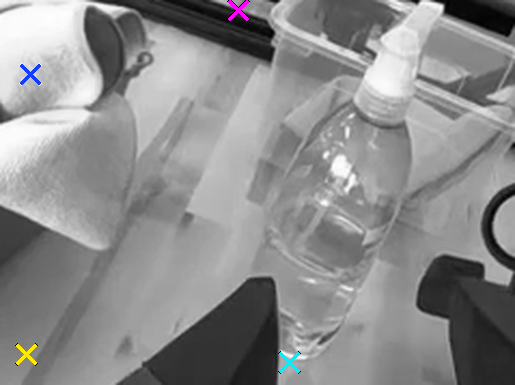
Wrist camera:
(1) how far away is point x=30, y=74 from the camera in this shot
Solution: around 43.2 cm
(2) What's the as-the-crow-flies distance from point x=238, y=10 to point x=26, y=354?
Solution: around 60.3 cm
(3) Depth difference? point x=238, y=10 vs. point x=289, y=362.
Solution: around 42.7 cm
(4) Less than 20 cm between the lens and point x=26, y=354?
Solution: nope
